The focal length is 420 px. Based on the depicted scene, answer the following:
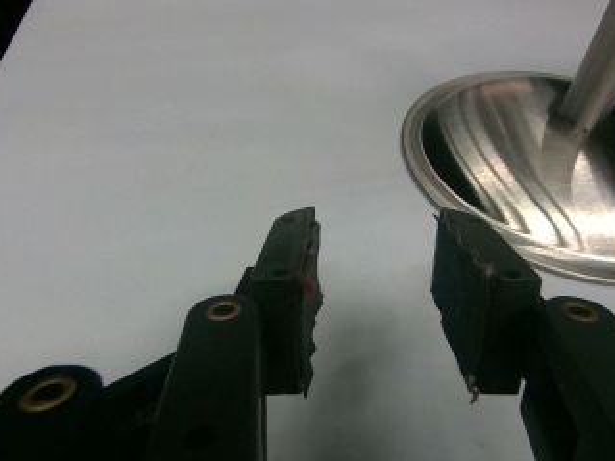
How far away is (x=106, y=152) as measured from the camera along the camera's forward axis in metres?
0.195

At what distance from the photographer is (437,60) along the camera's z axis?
24.6 cm

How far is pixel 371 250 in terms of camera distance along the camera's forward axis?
15.2 centimetres

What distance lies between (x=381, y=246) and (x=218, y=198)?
0.069m

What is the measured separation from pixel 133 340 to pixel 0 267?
61 mm

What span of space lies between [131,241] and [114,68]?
0.139 m

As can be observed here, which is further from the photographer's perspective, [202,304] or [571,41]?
[571,41]

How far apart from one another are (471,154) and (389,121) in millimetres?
46

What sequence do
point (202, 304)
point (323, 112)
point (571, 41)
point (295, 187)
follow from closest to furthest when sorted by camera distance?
point (202, 304) → point (295, 187) → point (323, 112) → point (571, 41)

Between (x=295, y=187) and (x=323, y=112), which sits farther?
(x=323, y=112)

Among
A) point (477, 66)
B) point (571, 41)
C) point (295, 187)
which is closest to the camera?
point (295, 187)

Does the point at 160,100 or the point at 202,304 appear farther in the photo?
the point at 160,100

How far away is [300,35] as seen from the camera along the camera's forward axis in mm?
273

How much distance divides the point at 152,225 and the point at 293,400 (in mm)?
88

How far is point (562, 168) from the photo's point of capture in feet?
0.563

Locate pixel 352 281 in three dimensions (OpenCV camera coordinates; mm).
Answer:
(16, 18, 143)

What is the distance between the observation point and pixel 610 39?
0.457 feet

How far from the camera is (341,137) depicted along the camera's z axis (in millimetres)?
198

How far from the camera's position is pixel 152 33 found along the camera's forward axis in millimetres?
277

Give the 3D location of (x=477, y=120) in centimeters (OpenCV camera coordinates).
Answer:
(8.3, -5.4, 19.8)

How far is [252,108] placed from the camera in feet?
0.710

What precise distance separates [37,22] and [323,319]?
0.966ft

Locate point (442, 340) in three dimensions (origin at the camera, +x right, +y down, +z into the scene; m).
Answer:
(0.042, 0.034, 0.127)
